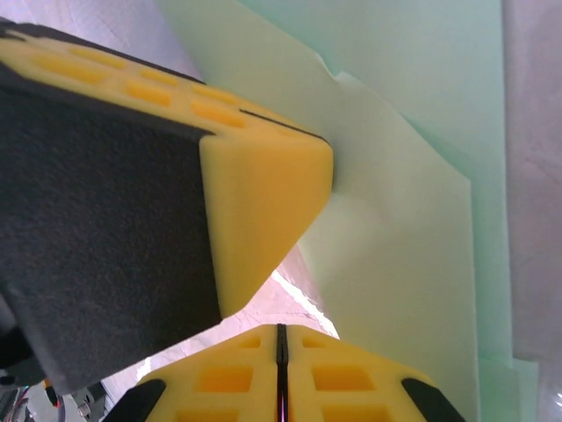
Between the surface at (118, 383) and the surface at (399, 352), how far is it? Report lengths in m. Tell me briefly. The surface at (118, 383) lies at a distance from the surface at (399, 352) of about 0.245 metres.
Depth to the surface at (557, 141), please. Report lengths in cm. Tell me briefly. The surface at (557, 141) appears at a camera distance of 5.6 centimetres.
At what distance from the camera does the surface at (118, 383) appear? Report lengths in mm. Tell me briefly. In camera coordinates, the surface at (118, 383) has a depth of 257 millimetres.
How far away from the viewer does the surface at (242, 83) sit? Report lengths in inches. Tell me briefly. The surface at (242, 83) appears at a camera distance of 3.7 inches.
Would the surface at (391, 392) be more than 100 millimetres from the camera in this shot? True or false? False
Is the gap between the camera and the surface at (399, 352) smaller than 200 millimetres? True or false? True
